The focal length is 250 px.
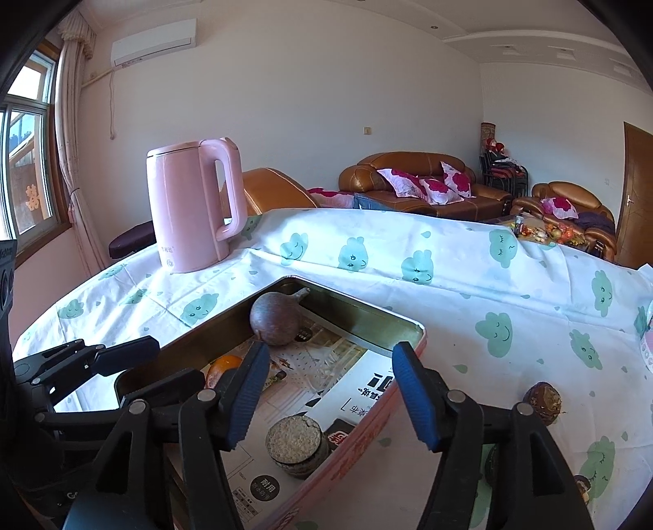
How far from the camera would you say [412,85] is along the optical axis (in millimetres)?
2292

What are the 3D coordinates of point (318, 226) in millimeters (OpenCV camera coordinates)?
(-16, -83, 378)

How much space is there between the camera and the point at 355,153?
7.859 ft

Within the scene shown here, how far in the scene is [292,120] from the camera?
196.4 centimetres

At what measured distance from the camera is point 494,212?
2.352 meters

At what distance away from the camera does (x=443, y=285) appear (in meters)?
0.293

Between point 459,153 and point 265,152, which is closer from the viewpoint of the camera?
point 265,152

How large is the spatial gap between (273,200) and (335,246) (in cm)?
80.5

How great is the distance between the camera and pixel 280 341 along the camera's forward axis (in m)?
0.215

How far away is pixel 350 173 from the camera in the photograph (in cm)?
229.2

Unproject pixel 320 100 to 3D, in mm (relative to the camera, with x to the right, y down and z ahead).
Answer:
(-92, -1758, 1986)

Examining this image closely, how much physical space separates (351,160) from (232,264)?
7.905 feet

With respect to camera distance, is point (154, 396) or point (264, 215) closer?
point (154, 396)

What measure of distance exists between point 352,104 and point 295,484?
2.828 meters

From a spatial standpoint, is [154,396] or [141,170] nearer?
[154,396]

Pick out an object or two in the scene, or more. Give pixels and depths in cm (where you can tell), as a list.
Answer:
- round brown cake-like puck [296,447]: 11.2 cm
- wrinkled brown fruit [543,402]
- pink kettle [192,208]: 34.4 cm
- smaller orange [223,365]
- purple passion fruit [276,320]: 20.7 cm
- paper-lined metal tin [363,318]: 21.2 cm

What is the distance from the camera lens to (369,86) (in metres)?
2.105

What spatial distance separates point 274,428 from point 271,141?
2341 millimetres
